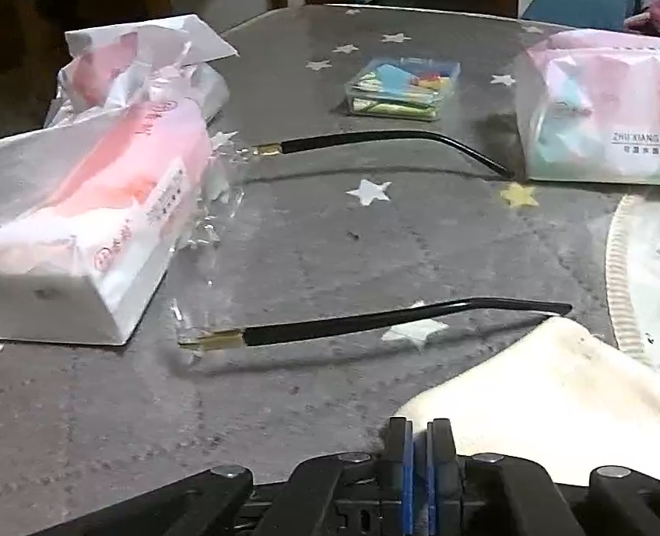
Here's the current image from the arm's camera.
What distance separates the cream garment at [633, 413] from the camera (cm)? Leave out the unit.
16.8
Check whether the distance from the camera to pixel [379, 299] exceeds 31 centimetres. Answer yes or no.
No.
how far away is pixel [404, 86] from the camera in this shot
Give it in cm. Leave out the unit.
36.1
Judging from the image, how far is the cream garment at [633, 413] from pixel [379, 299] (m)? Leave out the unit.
0.107
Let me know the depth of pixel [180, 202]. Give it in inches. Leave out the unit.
10.1
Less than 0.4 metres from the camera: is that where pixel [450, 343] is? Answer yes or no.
Yes.
